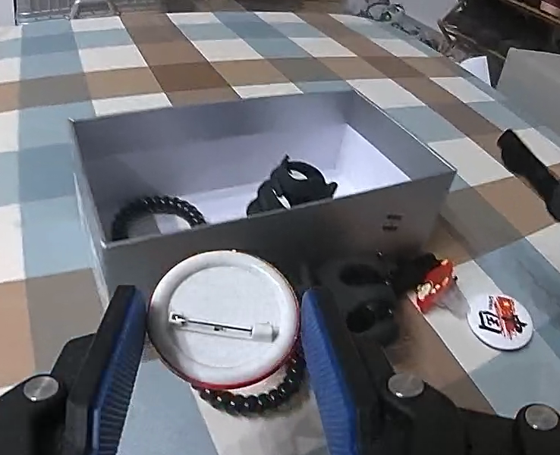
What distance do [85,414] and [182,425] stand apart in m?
0.115

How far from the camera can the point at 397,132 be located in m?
0.269

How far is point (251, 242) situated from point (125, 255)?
52 mm

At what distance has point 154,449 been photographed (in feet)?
0.543

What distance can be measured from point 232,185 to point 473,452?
0.793 feet

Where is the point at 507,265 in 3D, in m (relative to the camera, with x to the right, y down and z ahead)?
(0.153, 0.028, 0.287)

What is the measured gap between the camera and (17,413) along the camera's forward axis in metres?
0.067

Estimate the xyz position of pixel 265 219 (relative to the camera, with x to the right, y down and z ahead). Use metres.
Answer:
(-0.005, -0.003, 0.184)

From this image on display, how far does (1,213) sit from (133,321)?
0.191m

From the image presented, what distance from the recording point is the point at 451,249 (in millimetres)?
291

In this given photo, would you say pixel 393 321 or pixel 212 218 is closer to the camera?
pixel 393 321

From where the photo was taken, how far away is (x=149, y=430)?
0.562 feet

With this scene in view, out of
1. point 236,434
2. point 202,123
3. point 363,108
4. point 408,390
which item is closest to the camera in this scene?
point 408,390

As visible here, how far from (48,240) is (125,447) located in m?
0.128

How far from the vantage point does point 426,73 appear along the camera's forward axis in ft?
1.769

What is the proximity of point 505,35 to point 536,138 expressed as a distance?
1.302m

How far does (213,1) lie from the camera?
1.565 metres

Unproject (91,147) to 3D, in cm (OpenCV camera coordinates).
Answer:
(-9.8, -4.1, 22.7)

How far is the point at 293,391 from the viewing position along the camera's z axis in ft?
0.630

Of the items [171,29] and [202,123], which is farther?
[171,29]

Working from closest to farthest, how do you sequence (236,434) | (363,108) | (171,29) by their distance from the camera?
(236,434) < (363,108) < (171,29)

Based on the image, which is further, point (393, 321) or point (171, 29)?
point (171, 29)

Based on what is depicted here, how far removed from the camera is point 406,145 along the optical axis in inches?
10.45
